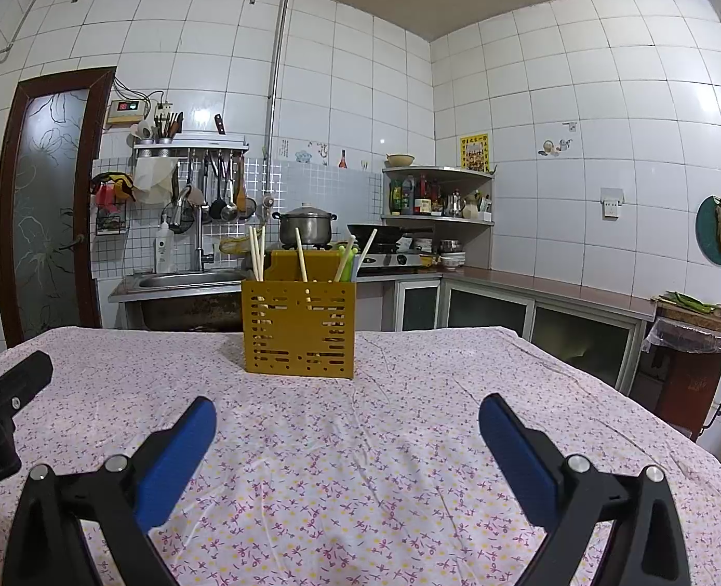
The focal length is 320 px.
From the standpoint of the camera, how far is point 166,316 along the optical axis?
1006mm

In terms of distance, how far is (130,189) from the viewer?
1092mm

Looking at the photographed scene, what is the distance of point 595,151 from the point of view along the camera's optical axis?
1322 millimetres

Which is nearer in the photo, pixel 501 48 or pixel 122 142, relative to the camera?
pixel 122 142

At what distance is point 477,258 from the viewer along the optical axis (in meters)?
2.122

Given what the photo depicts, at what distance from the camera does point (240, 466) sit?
22.7 centimetres

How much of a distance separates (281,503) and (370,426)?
0.135 metres

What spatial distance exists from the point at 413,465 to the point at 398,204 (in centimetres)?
199.0

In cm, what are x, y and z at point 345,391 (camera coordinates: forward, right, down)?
(38.1, -1.8, 12.2)

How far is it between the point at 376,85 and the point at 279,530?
2397 mm

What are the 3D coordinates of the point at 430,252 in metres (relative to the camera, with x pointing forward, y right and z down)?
(2.112, 0.474, -0.272)

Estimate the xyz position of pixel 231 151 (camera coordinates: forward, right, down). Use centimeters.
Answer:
(141.3, -64.0, -71.9)

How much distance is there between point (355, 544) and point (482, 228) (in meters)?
2.161

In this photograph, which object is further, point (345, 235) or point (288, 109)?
point (345, 235)

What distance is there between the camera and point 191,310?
1.049 metres

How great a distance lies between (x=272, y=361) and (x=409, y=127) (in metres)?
2.241

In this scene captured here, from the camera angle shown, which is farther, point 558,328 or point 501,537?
point 558,328

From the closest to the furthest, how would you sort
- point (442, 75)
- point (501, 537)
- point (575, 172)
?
1. point (501, 537)
2. point (575, 172)
3. point (442, 75)

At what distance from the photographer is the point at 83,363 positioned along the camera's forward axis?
355 millimetres

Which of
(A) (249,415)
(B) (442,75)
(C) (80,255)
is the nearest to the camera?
(A) (249,415)

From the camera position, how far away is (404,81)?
2059 millimetres

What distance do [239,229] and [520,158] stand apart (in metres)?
1.754

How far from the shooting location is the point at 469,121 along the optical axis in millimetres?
2018
